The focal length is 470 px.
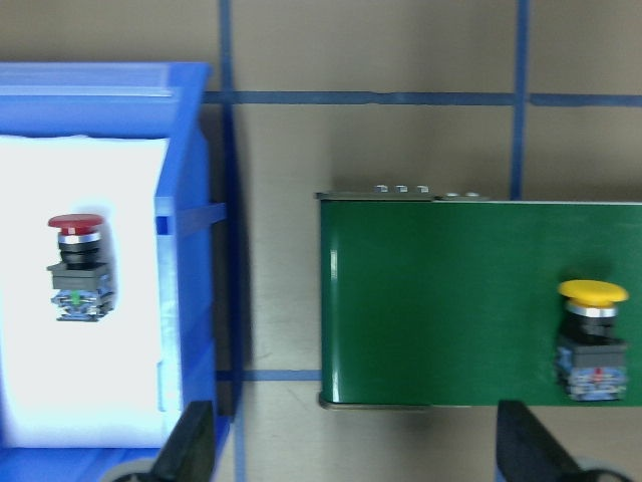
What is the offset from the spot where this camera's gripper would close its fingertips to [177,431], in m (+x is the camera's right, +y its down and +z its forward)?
(-0.053, -0.006, -0.033)

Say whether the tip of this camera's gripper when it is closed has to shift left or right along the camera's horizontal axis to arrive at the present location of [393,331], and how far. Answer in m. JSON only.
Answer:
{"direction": "right", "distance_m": 0.039}

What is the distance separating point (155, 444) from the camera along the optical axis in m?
0.390

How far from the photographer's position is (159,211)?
0.257 m

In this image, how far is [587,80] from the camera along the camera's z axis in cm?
38.3

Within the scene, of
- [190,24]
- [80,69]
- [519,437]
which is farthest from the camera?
[190,24]

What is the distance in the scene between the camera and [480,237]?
1.089ft

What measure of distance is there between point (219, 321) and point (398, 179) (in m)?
0.199

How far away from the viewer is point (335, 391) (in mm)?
346

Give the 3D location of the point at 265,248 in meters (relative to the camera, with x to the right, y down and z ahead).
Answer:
(-0.050, 0.005, 0.402)

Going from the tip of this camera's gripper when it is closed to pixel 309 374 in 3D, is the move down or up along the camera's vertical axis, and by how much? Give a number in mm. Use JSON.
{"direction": "down", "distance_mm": 60}

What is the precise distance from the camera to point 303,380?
1.375 feet

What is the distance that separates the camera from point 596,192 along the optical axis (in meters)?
0.396

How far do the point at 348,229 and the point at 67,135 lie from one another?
23.1 cm

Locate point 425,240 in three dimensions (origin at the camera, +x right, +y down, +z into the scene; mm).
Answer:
(73, -2, 332)

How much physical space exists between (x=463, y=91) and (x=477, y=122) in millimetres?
27

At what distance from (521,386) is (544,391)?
0.018 meters

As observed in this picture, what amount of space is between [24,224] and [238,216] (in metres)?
0.167

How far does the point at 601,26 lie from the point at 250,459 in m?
0.480

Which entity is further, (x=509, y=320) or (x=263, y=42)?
(x=263, y=42)

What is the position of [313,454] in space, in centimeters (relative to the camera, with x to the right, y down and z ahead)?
(-0.9, 19.5, 42.9)

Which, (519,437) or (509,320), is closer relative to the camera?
(519,437)

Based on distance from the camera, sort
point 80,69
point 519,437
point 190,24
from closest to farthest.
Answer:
point 519,437, point 80,69, point 190,24

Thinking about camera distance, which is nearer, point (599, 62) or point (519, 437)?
point (519, 437)

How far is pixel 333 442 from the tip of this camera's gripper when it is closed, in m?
0.295

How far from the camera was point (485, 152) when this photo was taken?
39.1 centimetres

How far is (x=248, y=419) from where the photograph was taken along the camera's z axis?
1.392 ft
